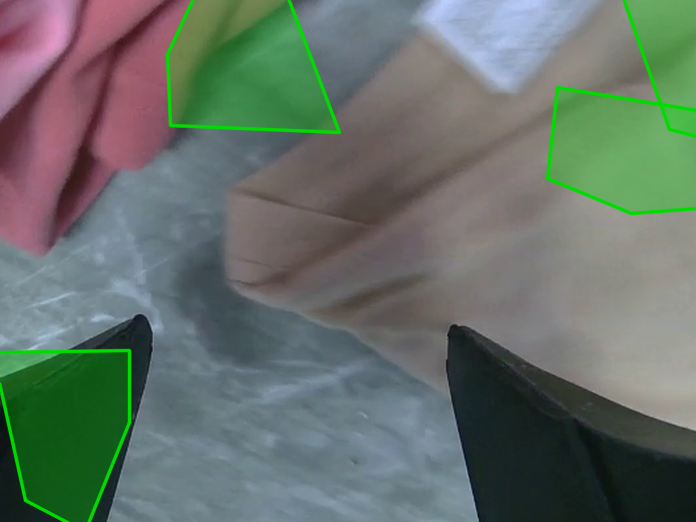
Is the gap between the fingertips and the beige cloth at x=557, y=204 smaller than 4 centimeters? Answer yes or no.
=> no
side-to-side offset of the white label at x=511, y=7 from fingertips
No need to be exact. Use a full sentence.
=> The horizontal offset in the image from the tool tip to the white label at x=511, y=7 is 5 centimeters to the right.
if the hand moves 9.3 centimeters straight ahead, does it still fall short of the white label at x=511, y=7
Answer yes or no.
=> no
